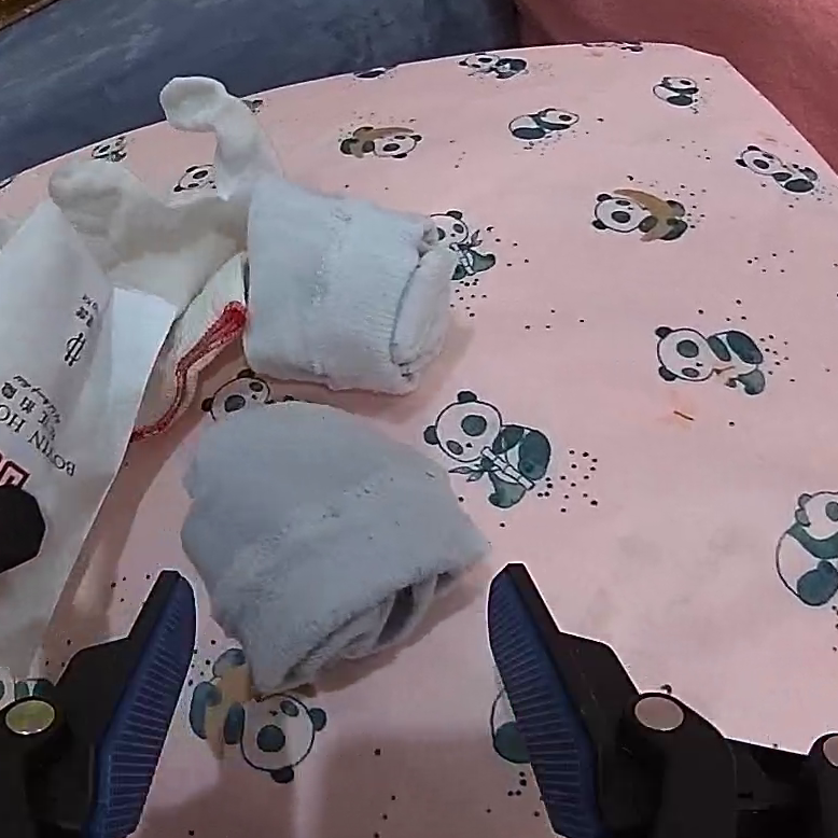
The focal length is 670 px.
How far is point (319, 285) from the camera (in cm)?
16.2
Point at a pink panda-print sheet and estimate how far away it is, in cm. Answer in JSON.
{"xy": [693, 399], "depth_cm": 16.7}
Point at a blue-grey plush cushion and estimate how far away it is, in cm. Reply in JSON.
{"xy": [280, 0], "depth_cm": 47.8}
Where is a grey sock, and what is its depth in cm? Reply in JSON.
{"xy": [322, 535], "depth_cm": 13.0}
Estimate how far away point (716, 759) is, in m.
0.064
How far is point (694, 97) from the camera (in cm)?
24.9
